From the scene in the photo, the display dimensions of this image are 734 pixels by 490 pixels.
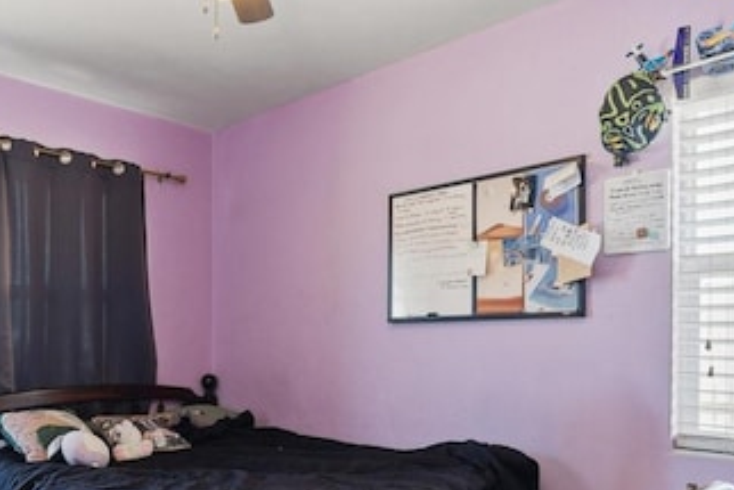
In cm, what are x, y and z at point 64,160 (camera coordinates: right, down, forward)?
(-154, -42, 335)

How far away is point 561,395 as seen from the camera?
2.55 m

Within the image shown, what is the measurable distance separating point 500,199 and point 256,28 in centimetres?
123

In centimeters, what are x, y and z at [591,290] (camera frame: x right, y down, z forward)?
(81, 18, 254)

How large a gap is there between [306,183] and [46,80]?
141cm

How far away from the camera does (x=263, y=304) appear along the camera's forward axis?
374 cm

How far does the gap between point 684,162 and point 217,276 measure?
2.61 metres

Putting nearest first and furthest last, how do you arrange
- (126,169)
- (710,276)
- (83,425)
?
(710,276), (83,425), (126,169)

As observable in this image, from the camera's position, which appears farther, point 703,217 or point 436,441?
point 436,441

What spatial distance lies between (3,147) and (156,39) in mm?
926

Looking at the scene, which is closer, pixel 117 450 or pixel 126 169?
pixel 117 450

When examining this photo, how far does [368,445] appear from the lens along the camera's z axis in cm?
310

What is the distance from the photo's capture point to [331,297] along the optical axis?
3.41 metres

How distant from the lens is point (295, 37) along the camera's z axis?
9.83ft

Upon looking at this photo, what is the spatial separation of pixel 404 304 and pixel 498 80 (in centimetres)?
101

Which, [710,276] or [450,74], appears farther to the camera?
[450,74]

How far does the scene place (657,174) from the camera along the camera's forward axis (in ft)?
7.94

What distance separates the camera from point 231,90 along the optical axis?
11.7 feet

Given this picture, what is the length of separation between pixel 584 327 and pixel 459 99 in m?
1.13

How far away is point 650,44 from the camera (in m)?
2.55

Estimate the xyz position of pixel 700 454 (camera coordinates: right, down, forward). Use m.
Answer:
(1.09, 0.70, 2.23)

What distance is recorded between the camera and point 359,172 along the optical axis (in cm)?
337

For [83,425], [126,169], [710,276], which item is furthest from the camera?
[126,169]
